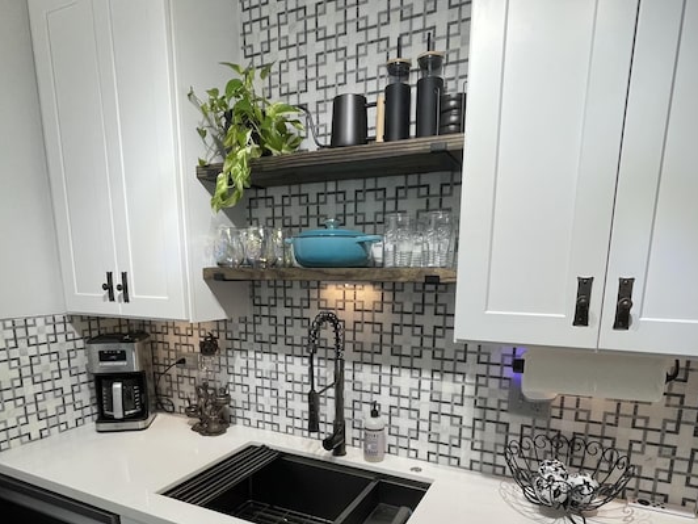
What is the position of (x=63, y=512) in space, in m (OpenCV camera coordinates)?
(-0.93, 0.81, 1.20)

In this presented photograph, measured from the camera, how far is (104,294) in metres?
1.45

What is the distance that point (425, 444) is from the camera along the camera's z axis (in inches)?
51.6

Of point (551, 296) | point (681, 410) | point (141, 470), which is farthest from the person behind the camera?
point (141, 470)

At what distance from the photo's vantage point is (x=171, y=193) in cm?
128

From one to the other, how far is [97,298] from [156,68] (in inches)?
34.5

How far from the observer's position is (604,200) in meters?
0.82

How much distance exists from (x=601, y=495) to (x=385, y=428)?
0.66 m

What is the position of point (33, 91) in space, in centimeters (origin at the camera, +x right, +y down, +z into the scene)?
(-126, -68, 152)

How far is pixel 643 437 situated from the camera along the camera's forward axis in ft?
3.53

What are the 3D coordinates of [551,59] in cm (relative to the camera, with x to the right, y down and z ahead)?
(44, -44, 84)

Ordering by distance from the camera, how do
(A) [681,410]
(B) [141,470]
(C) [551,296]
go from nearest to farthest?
(C) [551,296], (A) [681,410], (B) [141,470]

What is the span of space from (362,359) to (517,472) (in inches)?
23.1

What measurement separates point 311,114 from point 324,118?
0.06m

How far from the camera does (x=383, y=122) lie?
115 cm

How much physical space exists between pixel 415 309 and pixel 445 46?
2.78 feet

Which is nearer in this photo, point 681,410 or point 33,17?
point 681,410

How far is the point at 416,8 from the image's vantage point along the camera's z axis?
124 centimetres

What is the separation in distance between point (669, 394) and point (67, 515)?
6.09 ft

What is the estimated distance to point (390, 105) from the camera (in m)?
1.11

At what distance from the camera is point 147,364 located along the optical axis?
1.74 metres

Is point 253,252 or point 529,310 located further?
point 253,252

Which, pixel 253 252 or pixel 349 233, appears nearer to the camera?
pixel 349 233
